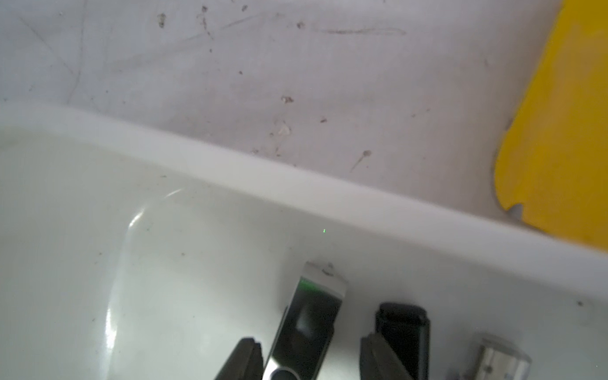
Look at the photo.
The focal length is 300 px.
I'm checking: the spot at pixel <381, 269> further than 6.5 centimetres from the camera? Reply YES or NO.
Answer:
YES
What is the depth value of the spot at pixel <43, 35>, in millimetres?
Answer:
Its depth is about 139 millimetres.
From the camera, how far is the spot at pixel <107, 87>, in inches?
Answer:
I'd say 5.2 inches.
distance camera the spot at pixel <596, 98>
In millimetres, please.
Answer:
It's 80 millimetres away.
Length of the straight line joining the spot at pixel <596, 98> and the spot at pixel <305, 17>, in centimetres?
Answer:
About 9.4 centimetres.
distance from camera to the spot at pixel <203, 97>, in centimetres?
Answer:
About 12.1 centimetres.
